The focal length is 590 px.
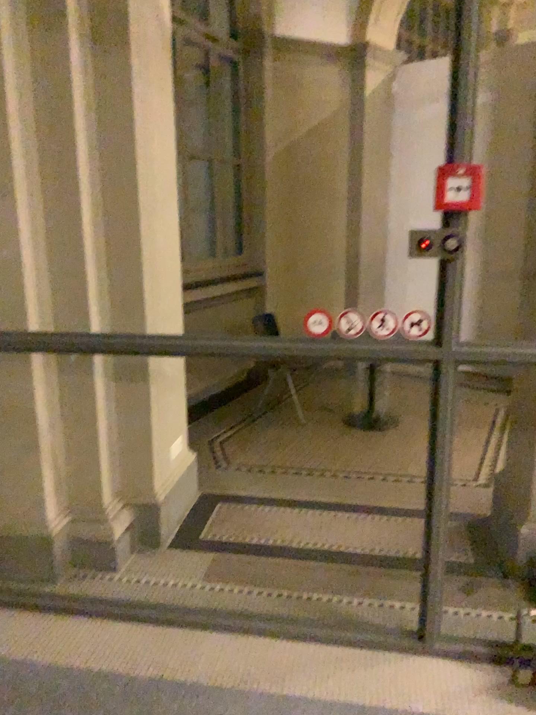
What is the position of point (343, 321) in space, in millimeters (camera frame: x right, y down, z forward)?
(258, -96, 1996)

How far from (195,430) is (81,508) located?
1830 millimetres

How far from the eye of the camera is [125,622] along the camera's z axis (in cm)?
238

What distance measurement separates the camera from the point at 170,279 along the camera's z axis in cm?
288

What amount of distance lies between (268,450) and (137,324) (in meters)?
1.58

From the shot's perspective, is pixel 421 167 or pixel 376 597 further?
pixel 376 597

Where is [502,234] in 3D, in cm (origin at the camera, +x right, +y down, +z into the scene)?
(75, -36, 188)

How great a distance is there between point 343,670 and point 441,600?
0.61 meters

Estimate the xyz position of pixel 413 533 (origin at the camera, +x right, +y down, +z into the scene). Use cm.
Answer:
(72, 90, 289)

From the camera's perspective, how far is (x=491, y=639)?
2.29 meters

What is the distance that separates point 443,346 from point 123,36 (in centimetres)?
186

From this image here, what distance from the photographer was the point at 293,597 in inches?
100

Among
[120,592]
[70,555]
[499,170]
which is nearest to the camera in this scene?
[499,170]

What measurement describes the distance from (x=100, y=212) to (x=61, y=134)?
0.36 m

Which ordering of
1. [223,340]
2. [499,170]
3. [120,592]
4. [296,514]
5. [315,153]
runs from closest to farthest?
[499,170] < [315,153] < [223,340] < [120,592] < [296,514]

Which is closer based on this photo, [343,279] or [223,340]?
[343,279]

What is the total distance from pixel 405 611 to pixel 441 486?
0.68m

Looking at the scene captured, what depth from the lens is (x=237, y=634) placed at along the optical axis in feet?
7.54

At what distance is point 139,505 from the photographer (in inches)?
116

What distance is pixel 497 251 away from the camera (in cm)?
189

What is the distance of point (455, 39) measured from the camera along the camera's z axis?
5.78ft

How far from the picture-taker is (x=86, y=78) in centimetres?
252

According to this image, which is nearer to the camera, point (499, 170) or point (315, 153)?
point (499, 170)
